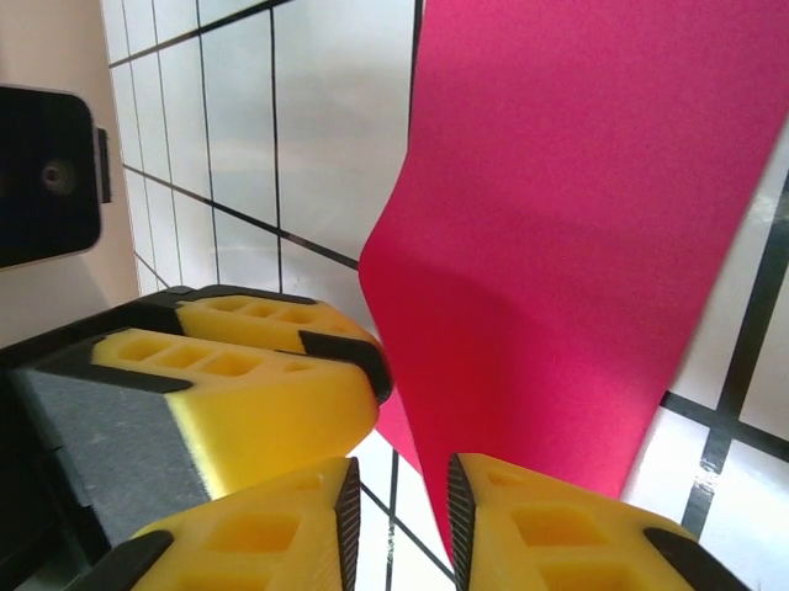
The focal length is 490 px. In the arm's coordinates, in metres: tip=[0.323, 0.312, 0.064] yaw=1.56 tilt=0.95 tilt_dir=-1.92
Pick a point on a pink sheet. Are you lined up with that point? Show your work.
Pink sheet: at (593, 138)
Going straight down, the gripper lands at: (566, 410)
Gap right in the picture ~ 0.005 m
Gap up in the picture ~ 0.065 m
Picture right, in the arm's axes = (cos(yaw), sin(yaw)) = (cos(1.56), sin(1.56)) = (0.011, 1.000)
Picture up, in the arm's axes = (-sin(yaw), cos(yaw)) = (-1.000, 0.011)
Move = gap right * picture right + gap up * picture up = 0.005 * (0.011, 1.000) + 0.065 * (-1.000, 0.011) = (-0.065, 0.006) m
Target = tip + move = (0.323, 0.312) + (-0.065, 0.006) = (0.258, 0.318) m
Length of the move = sqrt((-0.065)**2 + 0.006**2) = 0.065 m
Lined up (within 0.02 m)? 0.065 >= 0.02, so no
